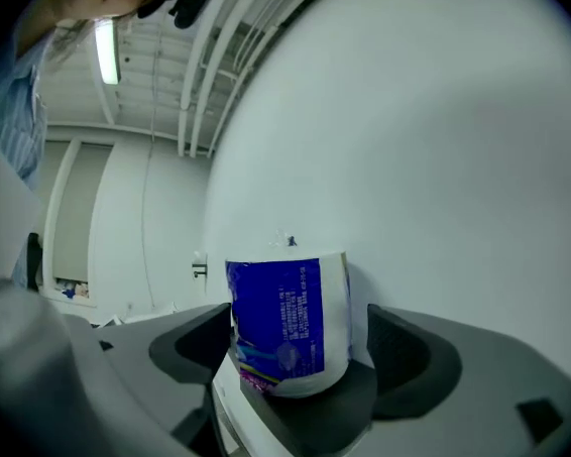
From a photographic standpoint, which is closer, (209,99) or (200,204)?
(209,99)

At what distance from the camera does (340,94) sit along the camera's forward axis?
0.572 feet

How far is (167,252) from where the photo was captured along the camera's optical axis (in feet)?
5.74

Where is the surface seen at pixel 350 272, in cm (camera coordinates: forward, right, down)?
(13.8, 6.3, 4.4)

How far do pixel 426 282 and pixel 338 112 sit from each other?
226mm

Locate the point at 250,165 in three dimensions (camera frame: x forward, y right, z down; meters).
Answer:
(0.453, -0.110, -0.194)

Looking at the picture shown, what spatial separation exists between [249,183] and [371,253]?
1.278 ft

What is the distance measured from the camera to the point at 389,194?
0.12 m

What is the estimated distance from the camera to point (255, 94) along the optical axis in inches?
25.88

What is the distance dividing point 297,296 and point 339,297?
3.0 cm

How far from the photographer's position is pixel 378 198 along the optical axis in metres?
0.12

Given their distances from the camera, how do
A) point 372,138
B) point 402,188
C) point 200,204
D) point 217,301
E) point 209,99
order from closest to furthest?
point 402,188 < point 372,138 < point 217,301 < point 209,99 < point 200,204

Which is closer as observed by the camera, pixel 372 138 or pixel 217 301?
pixel 372 138

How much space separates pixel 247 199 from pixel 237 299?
365 mm

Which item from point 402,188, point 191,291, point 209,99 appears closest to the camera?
point 402,188

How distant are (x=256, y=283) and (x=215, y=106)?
2163mm

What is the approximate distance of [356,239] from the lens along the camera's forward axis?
0.454ft

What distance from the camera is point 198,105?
1145mm

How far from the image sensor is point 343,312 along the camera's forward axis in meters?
0.09

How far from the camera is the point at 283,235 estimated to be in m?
0.25

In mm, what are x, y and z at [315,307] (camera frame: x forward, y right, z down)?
(83, 17, 47)

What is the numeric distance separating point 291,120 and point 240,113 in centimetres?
90.2

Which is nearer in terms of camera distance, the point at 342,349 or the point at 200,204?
the point at 342,349
